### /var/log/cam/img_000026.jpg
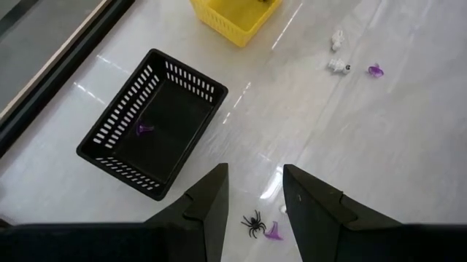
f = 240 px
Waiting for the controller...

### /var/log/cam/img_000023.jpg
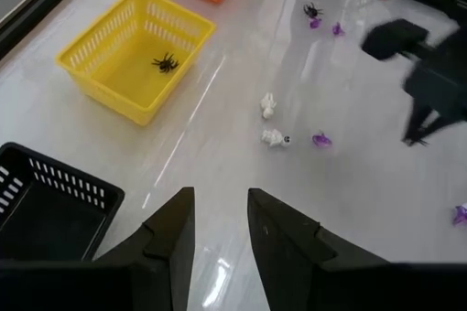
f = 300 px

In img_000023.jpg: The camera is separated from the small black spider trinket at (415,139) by 31.4 cm.
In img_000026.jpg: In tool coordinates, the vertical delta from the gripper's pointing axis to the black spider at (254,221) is 15.8 cm down.
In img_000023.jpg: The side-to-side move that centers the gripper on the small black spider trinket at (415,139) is 22.3 cm right.
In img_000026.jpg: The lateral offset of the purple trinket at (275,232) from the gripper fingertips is 4.1 cm right.
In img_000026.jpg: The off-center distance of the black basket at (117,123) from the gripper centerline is 15.8 cm left.
